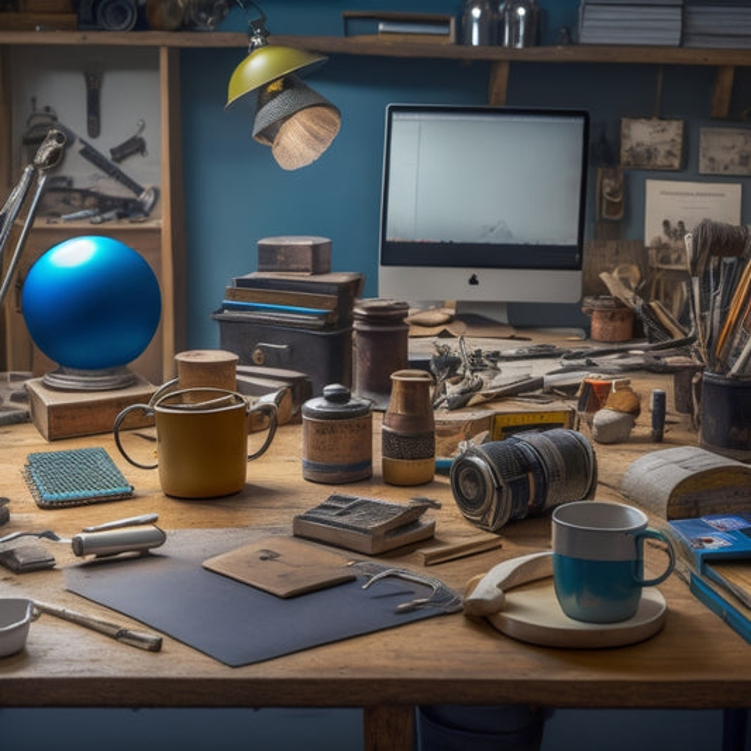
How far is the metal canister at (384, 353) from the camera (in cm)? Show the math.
Edges: (380, 298), (380, 409)
Real size ≈ 17.9 cm
Size in the image = 409 − 298 = 111 px
Focal length ≈ 1170 px
Depth = focal length × real size / size in the image = 1170 × 17.9 / 111 = 188.7 cm
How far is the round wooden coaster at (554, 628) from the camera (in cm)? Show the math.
Edges: (488, 617), (659, 631)
Real size ≈ 15.4 cm
Size in the image = √((659 − 488)² + (631 − 617)²) = 172 px
Depth = focal length × real size / size in the image = 1170 × 15.4 / 172 = 104.8 cm
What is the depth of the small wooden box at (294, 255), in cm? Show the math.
Edges: (257, 255), (331, 255)
Real size ≈ 14.8 cm
Size in the image = 331 − 257 = 74 px
Depth = focal length × real size / size in the image = 1170 × 14.8 / 74 = 234.0 cm
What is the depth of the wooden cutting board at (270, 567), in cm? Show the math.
Edges: (203, 563), (355, 576)
Real size ≈ 15.8 cm
Size in the image = √((355 − 203)² + (576 − 563)²) = 153 px
Depth = focal length × real size / size in the image = 1170 × 15.8 / 153 = 120.8 cm
